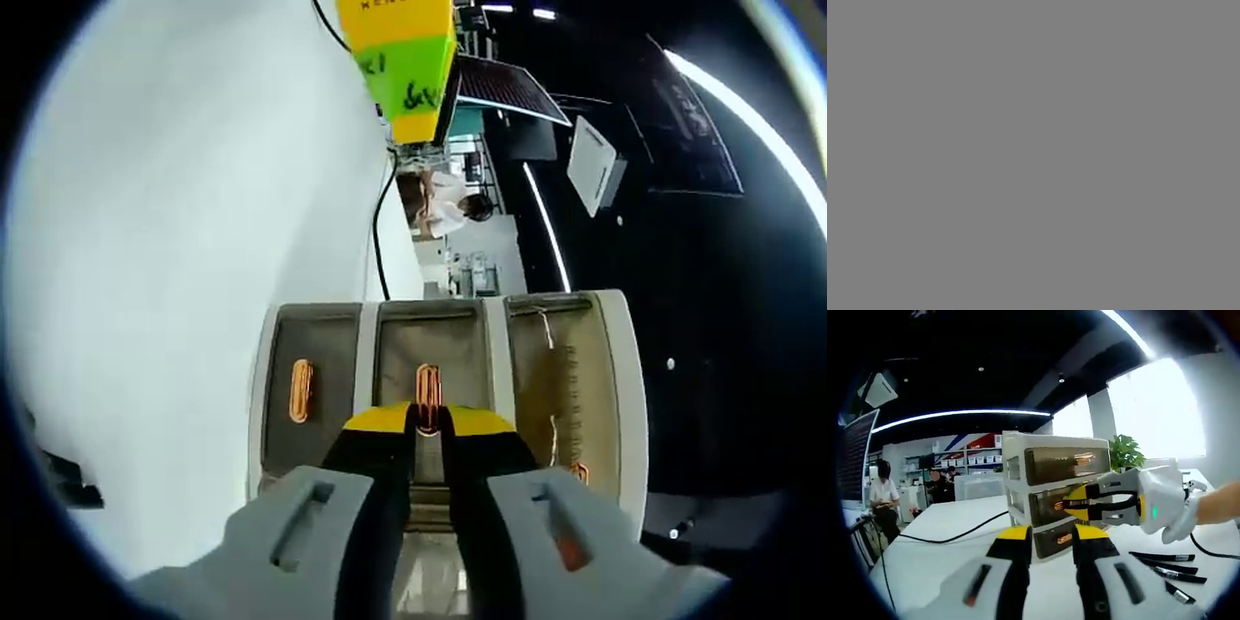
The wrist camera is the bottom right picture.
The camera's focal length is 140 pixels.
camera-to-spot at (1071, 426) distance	12 ft
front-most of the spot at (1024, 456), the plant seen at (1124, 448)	The spot at (1024, 456)
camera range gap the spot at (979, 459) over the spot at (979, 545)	14 ft
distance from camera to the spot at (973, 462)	15 ft
